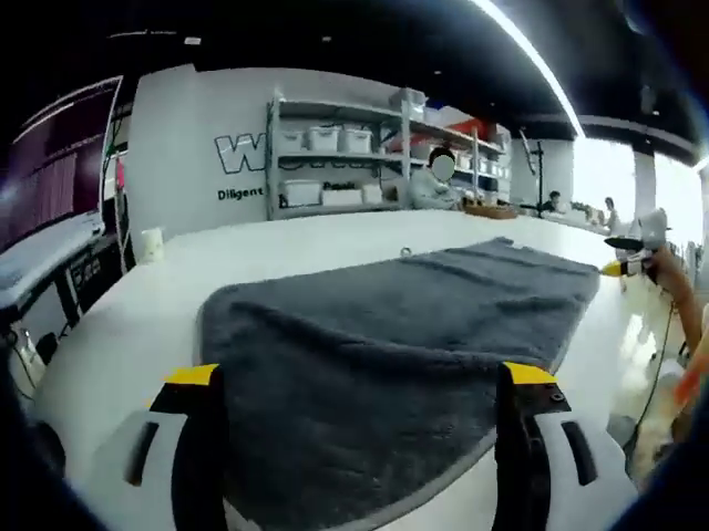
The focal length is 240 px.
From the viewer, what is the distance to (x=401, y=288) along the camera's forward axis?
0.305 m

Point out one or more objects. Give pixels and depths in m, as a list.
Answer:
- white counter (277, 249): 0.525 m
- grey towel (388, 343): 0.189 m

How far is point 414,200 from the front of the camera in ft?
5.744

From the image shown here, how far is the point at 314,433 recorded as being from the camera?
0.353ft

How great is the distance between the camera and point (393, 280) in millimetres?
332

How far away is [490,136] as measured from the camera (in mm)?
4019

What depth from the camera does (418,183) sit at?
173.7 cm

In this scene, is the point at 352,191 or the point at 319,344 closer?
the point at 319,344

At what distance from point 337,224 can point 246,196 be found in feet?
6.530

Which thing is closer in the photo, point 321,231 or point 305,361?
point 305,361

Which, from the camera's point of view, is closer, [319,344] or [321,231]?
[319,344]

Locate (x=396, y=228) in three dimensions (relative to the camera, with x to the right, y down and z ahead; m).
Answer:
(0.124, -0.120, 0.770)

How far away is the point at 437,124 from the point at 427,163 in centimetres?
65.1

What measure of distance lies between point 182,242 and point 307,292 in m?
0.703

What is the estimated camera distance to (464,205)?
139.1cm

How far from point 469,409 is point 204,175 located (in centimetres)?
281.4

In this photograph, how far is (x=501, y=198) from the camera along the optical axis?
13.960 ft

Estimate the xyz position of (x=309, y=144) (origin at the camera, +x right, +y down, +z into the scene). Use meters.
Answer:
(-0.487, -1.190, 2.075)
